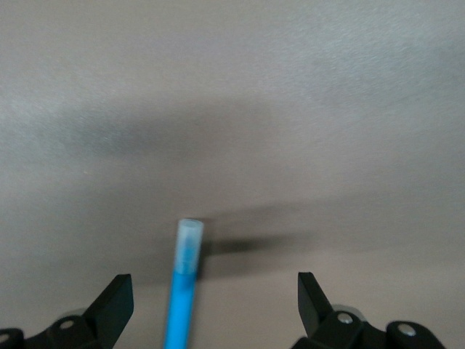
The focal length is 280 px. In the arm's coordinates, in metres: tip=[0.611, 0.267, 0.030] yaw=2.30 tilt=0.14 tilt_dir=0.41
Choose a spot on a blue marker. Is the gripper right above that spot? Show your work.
Blue marker: pixel (189, 229)
Going straight down, the gripper lands at: (220, 249)
Error right in the picture ≈ -0.019 m
Error up in the picture ≈ 0.017 m
Picture right, in the arm's axes = (cos(yaw), sin(yaw)) = (cos(2.30), sin(2.30)) = (-0.666, 0.746)
Picture up, in the arm's axes = (-sin(yaw), cos(yaw)) = (-0.746, -0.666)
Move = error right · picture right + error up · picture up = -0.019 · (-0.666, 0.746) + 0.017 · (-0.746, -0.666) = (0.000, -0.025) m
Goal = tip + move = (0.611, 0.267) + (0.000, -0.025) = (0.611, 0.242) m
Length of the move = √(0.000² + (-0.025)²) = 0.025 m
Lined up (within 0.02 m)? 0.025 ≥ 0.02, so no
